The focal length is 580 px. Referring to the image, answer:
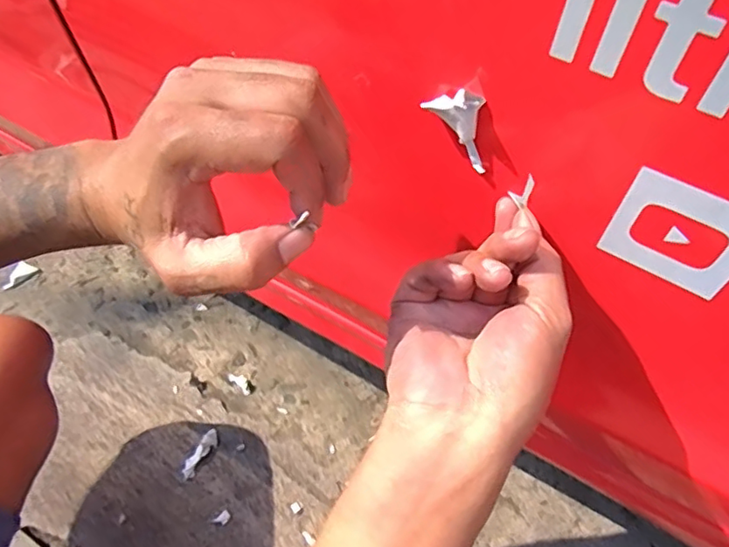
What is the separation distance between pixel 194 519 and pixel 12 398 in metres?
0.255

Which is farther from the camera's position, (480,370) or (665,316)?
(665,316)

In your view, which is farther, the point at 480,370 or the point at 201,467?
the point at 201,467

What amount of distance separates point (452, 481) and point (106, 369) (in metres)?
0.632

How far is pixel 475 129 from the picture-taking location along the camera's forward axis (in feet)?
0.868

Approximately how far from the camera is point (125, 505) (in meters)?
0.649

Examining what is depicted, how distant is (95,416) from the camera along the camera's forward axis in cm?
70.1

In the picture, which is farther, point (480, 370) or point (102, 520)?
point (102, 520)

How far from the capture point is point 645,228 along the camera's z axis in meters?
0.254

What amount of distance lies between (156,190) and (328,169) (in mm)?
65

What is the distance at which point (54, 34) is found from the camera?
43.91 inches

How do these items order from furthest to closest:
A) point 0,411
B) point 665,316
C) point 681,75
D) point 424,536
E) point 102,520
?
point 102,520 → point 0,411 → point 665,316 → point 424,536 → point 681,75

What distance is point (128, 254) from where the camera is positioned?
85.1cm

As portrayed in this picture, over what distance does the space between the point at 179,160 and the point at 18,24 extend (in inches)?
44.70

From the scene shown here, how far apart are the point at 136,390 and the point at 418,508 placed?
1.912 ft

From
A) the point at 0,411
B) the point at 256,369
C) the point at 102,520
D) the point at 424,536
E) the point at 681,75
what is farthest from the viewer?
the point at 256,369

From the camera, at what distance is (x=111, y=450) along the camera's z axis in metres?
0.680

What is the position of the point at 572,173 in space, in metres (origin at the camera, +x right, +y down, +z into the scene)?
(0.102, -0.049, 0.284)

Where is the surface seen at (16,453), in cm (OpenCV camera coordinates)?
(-28.9, 15.0, 47.9)

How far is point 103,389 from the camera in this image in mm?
724

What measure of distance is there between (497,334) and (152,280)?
0.688 m

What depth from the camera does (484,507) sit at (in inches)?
9.15

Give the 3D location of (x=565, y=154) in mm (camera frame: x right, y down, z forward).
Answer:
(101, -60, 290)
